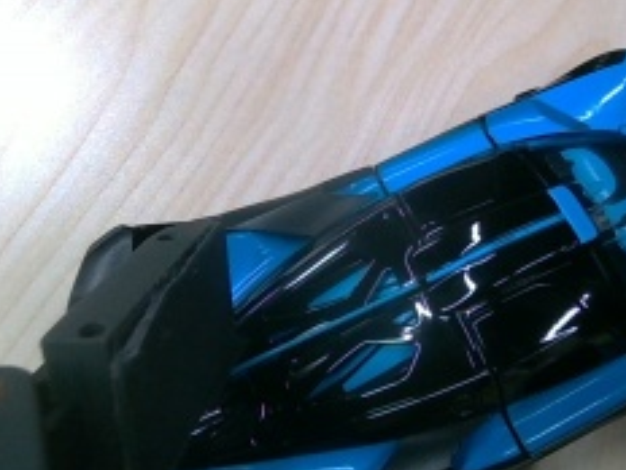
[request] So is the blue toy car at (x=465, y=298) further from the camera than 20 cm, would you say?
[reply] no
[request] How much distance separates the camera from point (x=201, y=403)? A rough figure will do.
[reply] 8 cm
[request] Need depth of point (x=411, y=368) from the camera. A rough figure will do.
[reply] 9 cm
